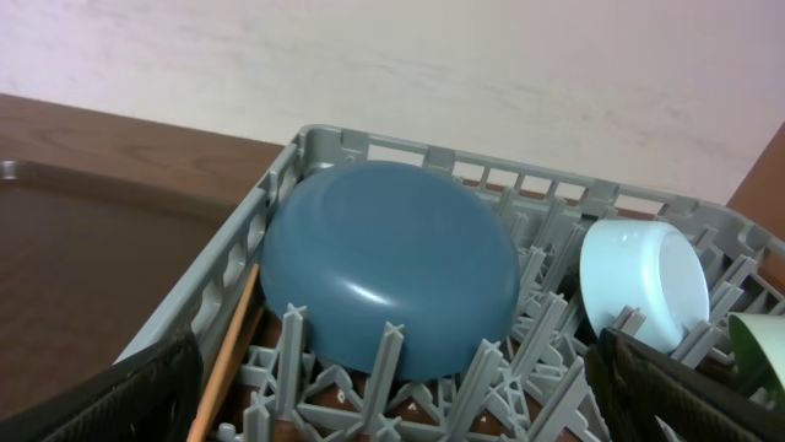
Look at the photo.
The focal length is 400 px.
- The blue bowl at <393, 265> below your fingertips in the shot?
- No.
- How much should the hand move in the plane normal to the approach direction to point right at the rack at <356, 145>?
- Left by 3.8 cm, down by 3.5 cm.
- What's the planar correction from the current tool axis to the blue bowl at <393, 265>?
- Right by 0.2 cm, down by 5.7 cm.
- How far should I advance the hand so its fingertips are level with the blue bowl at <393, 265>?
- About 13.9 cm.
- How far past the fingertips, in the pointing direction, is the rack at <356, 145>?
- About 35.1 cm.
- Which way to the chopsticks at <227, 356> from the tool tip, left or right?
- Left.
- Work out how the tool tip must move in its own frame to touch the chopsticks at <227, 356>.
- Left by 9.3 cm, down by 9.5 cm, forward by 10.2 cm.
